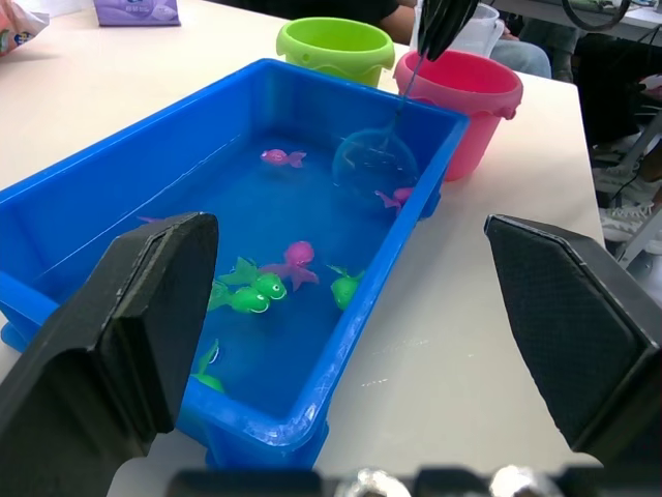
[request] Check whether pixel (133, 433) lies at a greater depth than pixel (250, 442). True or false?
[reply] false
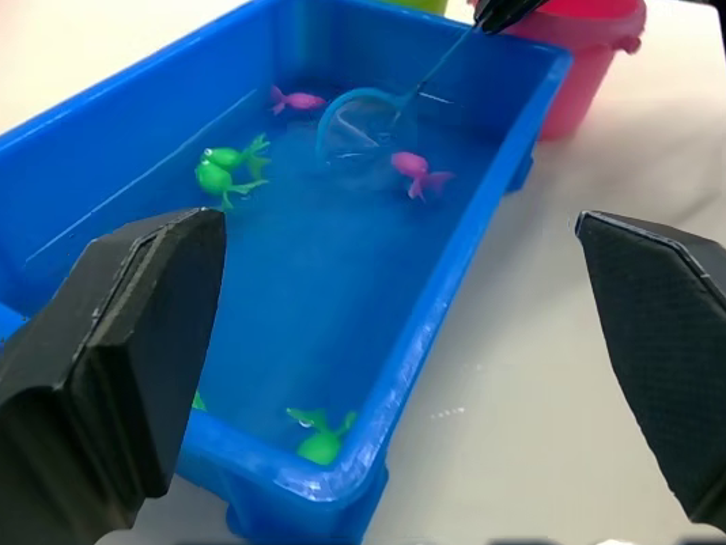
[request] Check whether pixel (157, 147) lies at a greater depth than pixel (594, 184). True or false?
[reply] false
